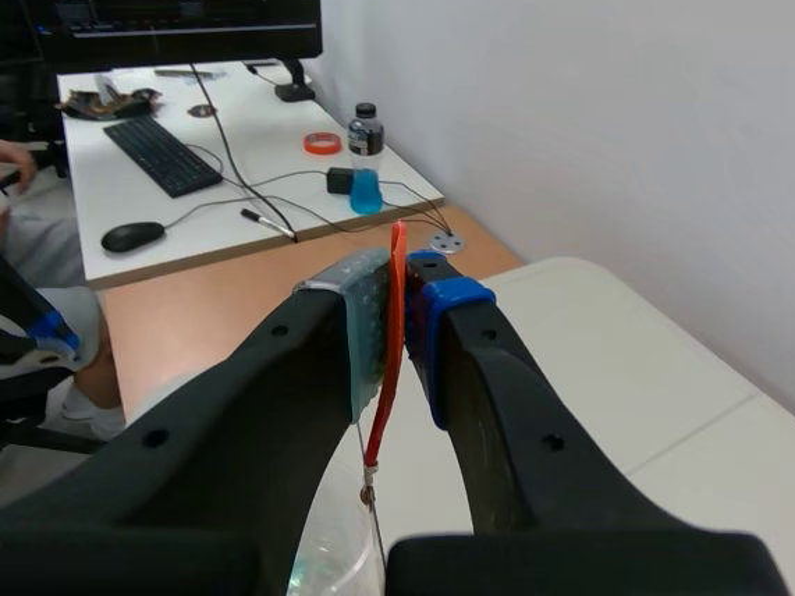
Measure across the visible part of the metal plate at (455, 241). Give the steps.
Real size ≈ 7.2 cm
Opposite edges: (429, 243), (465, 243)
Size in the image = 465 − 429 = 36 px
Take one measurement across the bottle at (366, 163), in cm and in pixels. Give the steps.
Real size ≈ 22.5 cm
Opposite edges: (366, 103), (366, 213)
Size in the image = 213 − 103 = 110 px
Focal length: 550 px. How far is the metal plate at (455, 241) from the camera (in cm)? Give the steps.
Distance from the camera = focal length × real size / size in the image = 550 × 7.2 / 36 = 110.0 cm
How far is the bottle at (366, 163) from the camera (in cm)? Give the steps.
Distance from the camera = focal length × real size / size in the image = 550 × 22.5 / 110 = 112.5 cm
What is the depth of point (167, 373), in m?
0.770
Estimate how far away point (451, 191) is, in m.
1.198
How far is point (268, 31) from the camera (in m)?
1.298
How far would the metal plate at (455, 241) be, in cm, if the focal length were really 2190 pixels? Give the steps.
Distance from the camera = focal length × real size / size in the image = 2190 × 7.2 / 36 = 438.0 cm
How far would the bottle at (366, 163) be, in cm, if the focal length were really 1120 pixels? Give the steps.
Distance from the camera = focal length × real size / size in the image = 1120 × 22.5 / 110 = 229.1 cm
